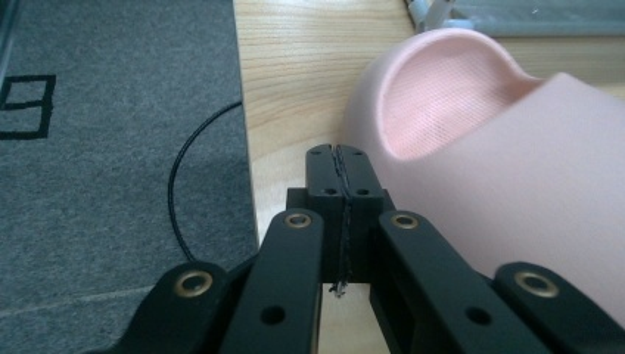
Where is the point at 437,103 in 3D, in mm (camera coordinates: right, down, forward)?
(63, -36, 159)

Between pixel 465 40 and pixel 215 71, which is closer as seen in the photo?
pixel 465 40

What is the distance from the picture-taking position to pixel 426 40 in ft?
0.462

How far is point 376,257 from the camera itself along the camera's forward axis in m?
0.081

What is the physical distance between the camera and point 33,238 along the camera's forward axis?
720 millimetres

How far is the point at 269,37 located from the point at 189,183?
0.717m

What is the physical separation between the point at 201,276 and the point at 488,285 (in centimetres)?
5.7

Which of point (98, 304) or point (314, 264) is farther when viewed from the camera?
point (98, 304)

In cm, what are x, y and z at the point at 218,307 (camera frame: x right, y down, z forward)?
(-1.6, 2.3, 5.6)

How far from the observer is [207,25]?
1.065m

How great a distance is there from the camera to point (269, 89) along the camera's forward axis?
0.538 ft

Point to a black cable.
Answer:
(171,192)

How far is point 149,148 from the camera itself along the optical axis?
84.8cm

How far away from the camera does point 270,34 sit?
18.0 centimetres

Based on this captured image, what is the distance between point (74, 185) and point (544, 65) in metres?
0.938

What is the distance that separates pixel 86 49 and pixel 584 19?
1159 mm

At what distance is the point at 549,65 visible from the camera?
0.688 feet

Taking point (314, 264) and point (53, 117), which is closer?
point (314, 264)
